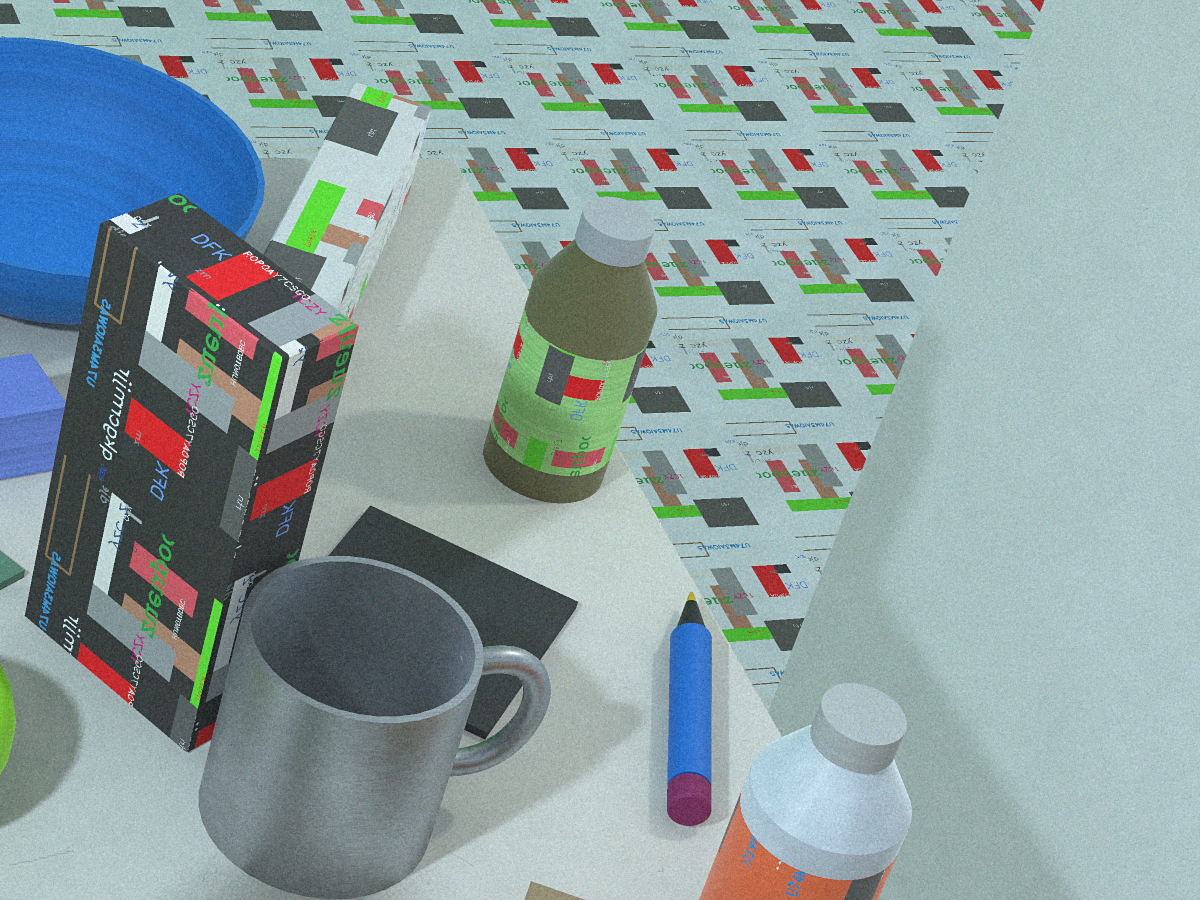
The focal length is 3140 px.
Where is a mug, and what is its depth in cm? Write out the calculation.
Position in the image: (340, 770)
Edge pixels: (244, 870), (443, 591)
Size in the image = √((443 - 244)² + (870 - 591)²) = 343 px
True size ≈ 11.9 cm
Distance from the camera = focal length · true size / size in the image = 3140 · 11.9 / 343 = 108.9 cm
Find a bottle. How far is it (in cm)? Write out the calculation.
Position in the image: (820, 808)
Edge pixels: (746, 778), (903, 839)
Size in the image = √((903 - 746)² + (839 - 778)²) = 168 px
True size ≈ 5.7 cm
Distance from the camera = focal length · true size / size in the image = 3140 · 5.7 / 168 = 106.5 cm
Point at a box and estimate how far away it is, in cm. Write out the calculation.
Position in the image: (182, 457)
Edge pixels: (58, 440), (311, 505)
Size in the image = √((311 - 58)² + (505 - 440)²) = 261 px
True size ≈ 9.7 cm
Distance from the camera = focal length · true size / size in the image = 3140 · 9.7 / 261 = 116.7 cm
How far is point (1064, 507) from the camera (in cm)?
158.8
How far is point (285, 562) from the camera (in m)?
1.110
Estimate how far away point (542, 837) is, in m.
1.148
